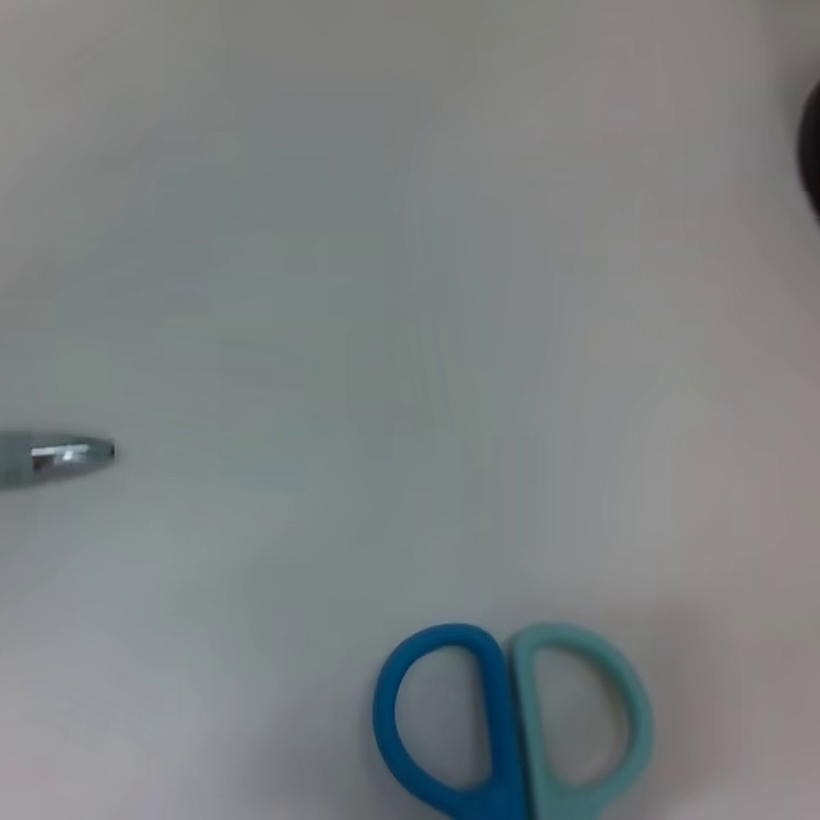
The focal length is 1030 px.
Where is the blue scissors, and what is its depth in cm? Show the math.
Pixel: (521, 773)
Opposite edges: (373, 721), (651, 721)
Apparent size = 651 - 373 = 278 px
Physical size ≈ 5.4 cm
Depth = focal length * physical size / apparent size = 1030 * 5.4 / 278 = 20.0 cm
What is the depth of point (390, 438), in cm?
22.4
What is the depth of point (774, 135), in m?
0.245
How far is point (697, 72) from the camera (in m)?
0.251
